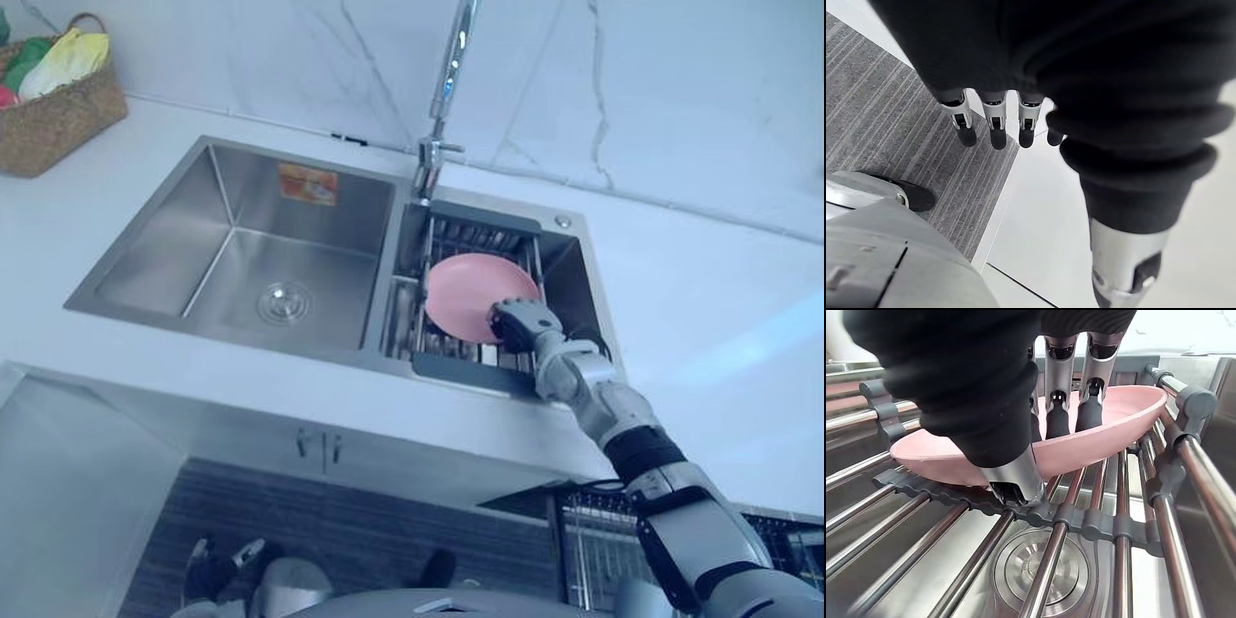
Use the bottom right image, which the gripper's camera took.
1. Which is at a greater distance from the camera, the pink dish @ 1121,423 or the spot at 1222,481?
The pink dish @ 1121,423.
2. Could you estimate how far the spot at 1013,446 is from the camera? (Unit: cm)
6.7 centimetres.
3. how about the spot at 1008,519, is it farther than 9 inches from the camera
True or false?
False.
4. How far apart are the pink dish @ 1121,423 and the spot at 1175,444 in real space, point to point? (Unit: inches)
1.1 inches.
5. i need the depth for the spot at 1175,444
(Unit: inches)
3.7 inches.
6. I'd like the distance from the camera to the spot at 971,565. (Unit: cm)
8.6 centimetres.
